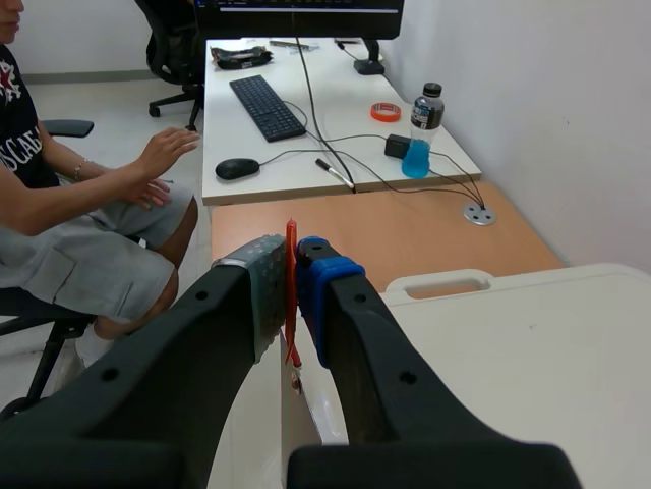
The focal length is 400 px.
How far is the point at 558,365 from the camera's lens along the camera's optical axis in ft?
1.30

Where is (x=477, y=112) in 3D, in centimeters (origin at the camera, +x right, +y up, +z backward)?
(37.8, 33.5, -102.6)

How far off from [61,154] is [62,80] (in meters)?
2.50

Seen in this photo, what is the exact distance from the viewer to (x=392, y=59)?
150.4 cm

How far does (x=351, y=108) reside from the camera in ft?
4.05

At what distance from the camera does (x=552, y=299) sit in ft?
1.49

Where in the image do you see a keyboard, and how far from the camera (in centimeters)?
[262, 105], 119.1 centimeters

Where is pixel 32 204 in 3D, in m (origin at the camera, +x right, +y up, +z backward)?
(-0.525, 0.066, -0.688)

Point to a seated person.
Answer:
[71,218]

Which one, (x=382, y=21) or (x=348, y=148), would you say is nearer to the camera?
(x=348, y=148)

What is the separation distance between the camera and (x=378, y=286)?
0.74 m

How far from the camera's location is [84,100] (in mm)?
2694

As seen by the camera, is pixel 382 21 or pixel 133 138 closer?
pixel 382 21

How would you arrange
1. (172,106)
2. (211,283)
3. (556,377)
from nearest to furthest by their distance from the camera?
(211,283) < (556,377) < (172,106)

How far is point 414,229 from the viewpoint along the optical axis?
859 mm

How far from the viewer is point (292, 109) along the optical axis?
3.967ft

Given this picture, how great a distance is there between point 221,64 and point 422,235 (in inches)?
40.28

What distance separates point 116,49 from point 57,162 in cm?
233.6

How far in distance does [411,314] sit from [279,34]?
1047 millimetres
